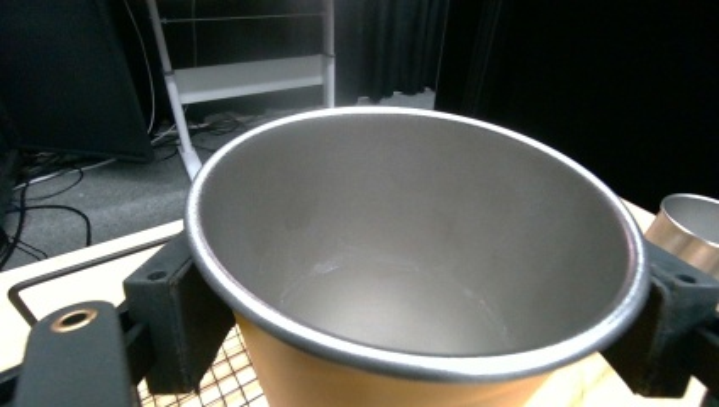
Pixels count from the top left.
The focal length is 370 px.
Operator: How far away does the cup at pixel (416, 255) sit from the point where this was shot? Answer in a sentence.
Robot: I'd estimate 139 mm.
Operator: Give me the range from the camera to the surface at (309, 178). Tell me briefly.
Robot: Roughly 115 mm.
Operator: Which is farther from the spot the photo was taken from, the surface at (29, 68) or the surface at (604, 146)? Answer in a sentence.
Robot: It's the surface at (29, 68).
